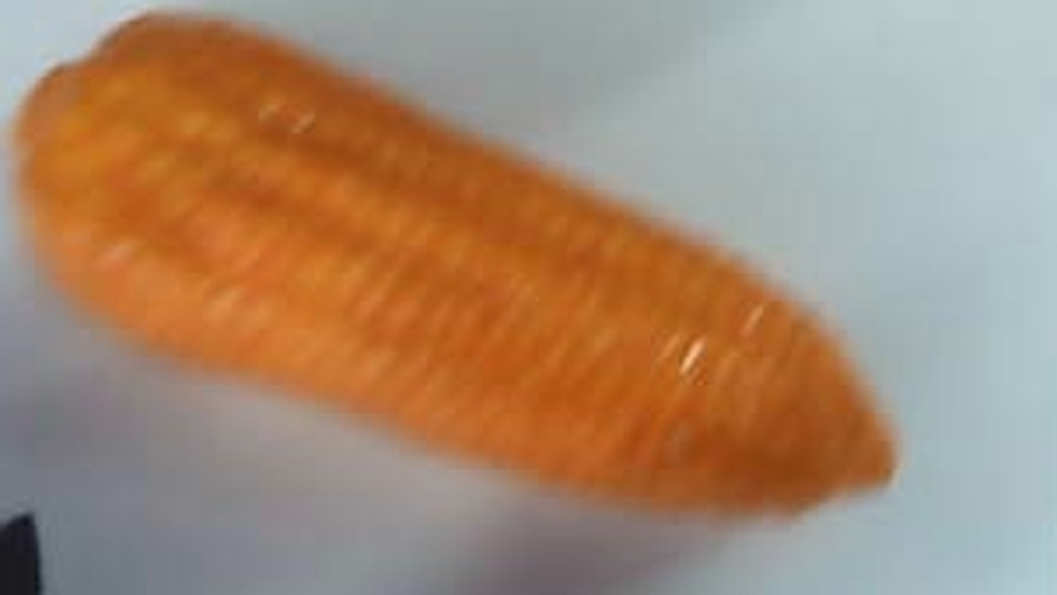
Based on the photo, the length of the orange corn at x=285, y=229 is estimated at 5.0 inches.
Measured across, the orange corn at x=285, y=229 comes to 1.7 inches.
The orange corn at x=285, y=229 appears at a camera distance of 8.4 inches.
